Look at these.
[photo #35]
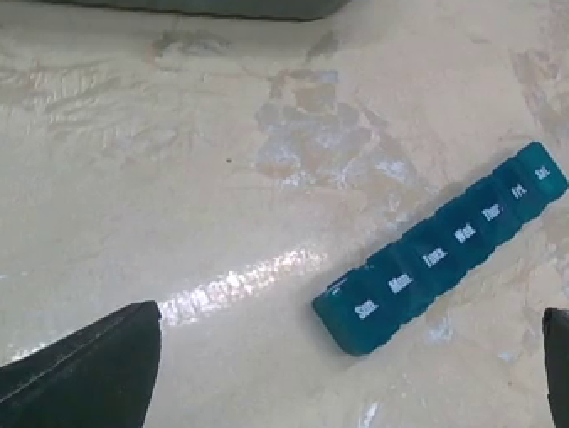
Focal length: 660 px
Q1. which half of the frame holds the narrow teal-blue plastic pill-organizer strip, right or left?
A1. right

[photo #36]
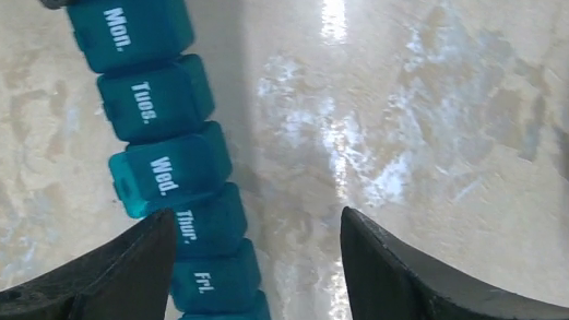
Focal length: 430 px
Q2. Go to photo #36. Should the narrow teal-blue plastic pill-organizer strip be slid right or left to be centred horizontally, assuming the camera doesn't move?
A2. right

